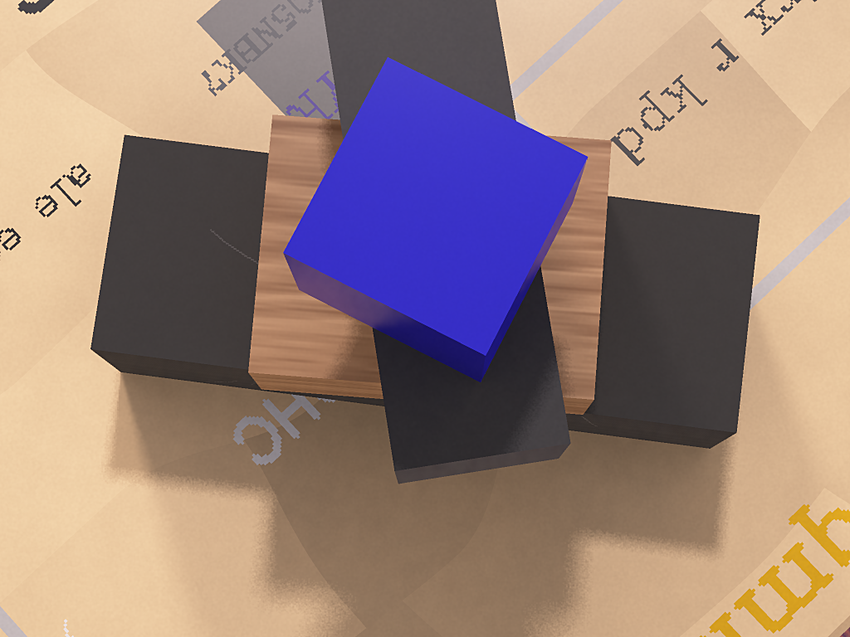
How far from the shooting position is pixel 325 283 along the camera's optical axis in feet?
0.97

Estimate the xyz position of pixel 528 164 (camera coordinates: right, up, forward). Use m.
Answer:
(0.015, 0.023, 0.288)

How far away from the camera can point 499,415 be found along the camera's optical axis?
1.037 feet

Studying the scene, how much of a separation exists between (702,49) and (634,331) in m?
0.08

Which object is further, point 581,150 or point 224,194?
point 224,194

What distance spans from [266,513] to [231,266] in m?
0.06

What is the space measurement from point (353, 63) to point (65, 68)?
4.72 inches

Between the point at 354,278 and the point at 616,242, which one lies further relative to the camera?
the point at 616,242

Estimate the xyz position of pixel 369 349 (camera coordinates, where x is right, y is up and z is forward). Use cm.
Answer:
(-1.0, -0.6, 35.0)

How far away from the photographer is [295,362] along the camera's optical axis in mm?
350

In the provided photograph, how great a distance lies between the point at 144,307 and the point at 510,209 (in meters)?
0.12

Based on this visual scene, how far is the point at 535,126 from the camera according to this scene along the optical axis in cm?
42.2

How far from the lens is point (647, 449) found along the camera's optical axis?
41.1cm

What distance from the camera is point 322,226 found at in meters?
0.29

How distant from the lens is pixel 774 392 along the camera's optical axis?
0.41 m

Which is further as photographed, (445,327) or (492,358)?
(492,358)

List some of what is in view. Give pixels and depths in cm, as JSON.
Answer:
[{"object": "block", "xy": [433, 219], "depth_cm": 28.7}]

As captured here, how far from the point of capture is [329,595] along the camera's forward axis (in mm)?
407
